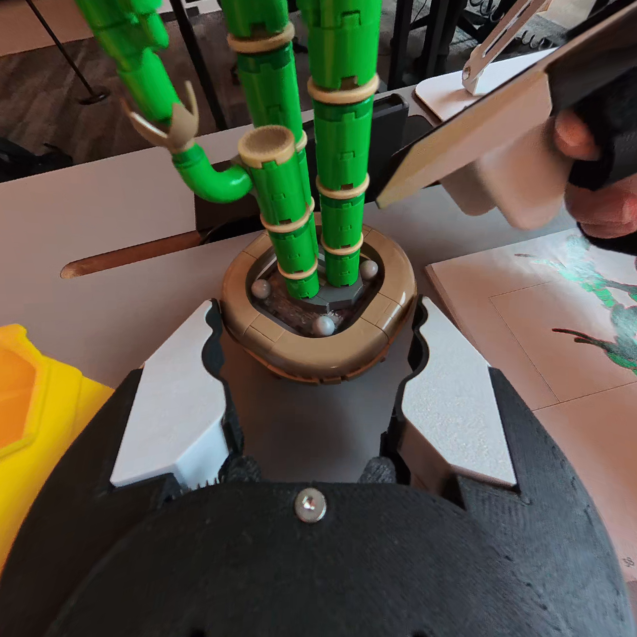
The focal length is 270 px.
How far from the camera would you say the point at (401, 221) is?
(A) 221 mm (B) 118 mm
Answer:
A
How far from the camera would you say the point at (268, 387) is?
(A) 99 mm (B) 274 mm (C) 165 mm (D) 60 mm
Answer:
C
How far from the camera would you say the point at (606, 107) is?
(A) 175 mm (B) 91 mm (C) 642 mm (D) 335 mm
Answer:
B
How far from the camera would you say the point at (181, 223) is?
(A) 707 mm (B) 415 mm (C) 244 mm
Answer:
C
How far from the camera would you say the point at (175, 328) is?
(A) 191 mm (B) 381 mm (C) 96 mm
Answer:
A
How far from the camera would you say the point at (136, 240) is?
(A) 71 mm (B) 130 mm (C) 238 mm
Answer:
C
